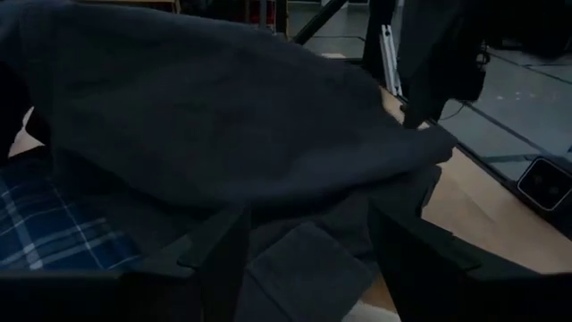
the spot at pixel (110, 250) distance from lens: 0.189 meters
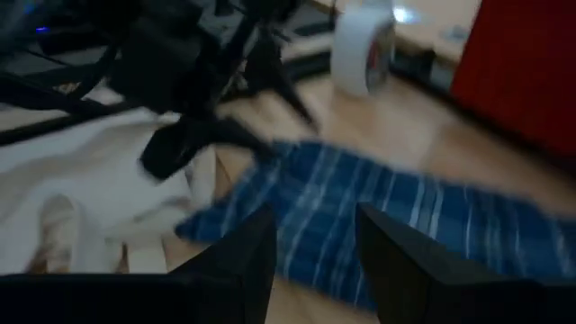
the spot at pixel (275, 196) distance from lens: 0.302 meters
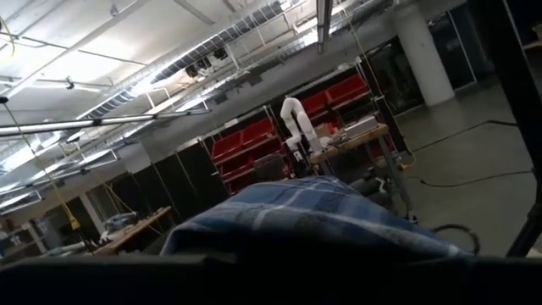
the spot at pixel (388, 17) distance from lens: 4.647 meters
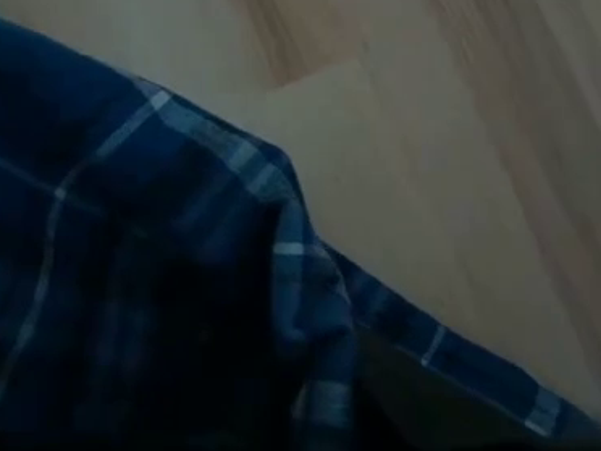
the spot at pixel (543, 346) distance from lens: 0.134 meters
